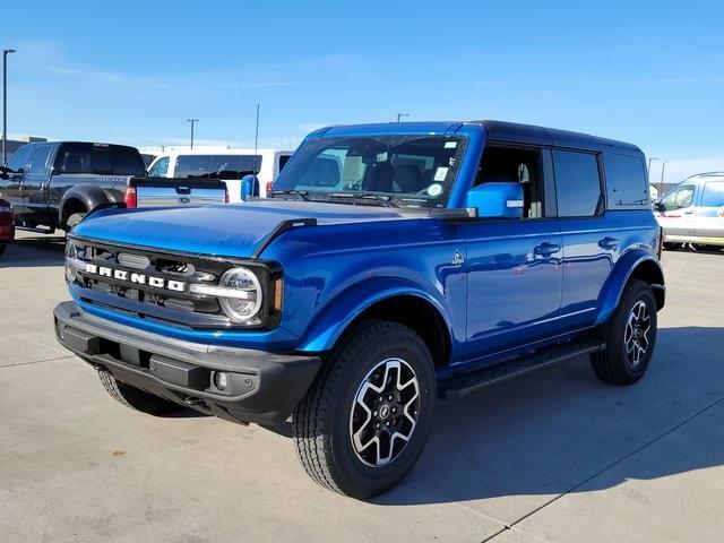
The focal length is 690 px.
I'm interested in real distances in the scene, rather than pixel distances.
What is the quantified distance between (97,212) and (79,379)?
1668 millimetres

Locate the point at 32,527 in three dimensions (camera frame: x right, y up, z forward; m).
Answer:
(-1.43, -1.11, 2.96)

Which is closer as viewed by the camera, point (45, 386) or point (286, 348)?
point (286, 348)

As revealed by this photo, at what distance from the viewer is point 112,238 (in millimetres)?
3453

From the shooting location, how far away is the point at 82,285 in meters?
3.73

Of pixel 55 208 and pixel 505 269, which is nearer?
pixel 505 269

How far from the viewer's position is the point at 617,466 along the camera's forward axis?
3924 mm

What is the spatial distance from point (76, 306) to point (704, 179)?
18.3 m

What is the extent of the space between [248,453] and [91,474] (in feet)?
2.72

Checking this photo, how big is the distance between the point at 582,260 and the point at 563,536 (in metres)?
2.24

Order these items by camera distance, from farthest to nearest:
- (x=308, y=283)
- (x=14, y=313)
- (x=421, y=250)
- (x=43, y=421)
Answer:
(x=14, y=313)
(x=43, y=421)
(x=421, y=250)
(x=308, y=283)

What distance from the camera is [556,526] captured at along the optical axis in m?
3.21

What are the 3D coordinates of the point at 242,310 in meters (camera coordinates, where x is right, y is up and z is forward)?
(-0.52, -0.17, 2.98)

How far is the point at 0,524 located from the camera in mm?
2975

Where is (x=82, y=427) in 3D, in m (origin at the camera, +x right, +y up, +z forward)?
(-1.69, -0.94, 4.14)

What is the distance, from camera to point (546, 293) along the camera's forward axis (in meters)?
4.47

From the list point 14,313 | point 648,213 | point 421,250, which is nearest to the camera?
point 421,250

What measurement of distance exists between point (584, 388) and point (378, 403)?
2.75m

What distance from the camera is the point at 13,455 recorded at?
3682 millimetres

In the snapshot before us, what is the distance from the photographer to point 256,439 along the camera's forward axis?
4.08 m

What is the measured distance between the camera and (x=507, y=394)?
5.25 m

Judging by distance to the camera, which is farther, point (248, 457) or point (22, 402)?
point (22, 402)

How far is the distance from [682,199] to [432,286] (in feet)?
57.1
